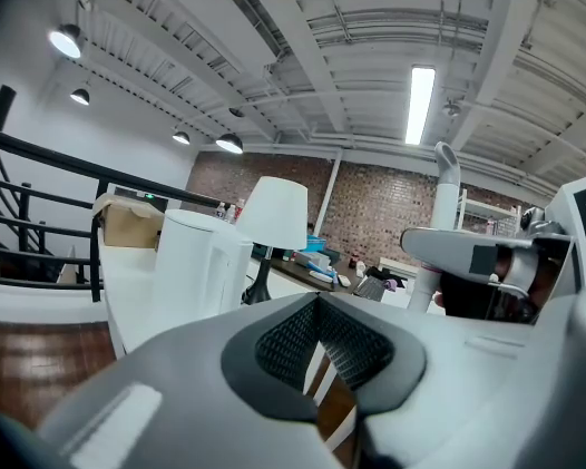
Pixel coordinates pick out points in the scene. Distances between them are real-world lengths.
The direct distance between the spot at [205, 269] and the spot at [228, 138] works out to 302 cm.
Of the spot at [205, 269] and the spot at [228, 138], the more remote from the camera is the spot at [228, 138].
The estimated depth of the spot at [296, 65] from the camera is 159 cm.
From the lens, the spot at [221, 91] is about 222 cm away.
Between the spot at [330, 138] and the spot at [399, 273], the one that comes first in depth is the spot at [399, 273].
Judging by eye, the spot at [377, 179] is 271 cm from the camera.
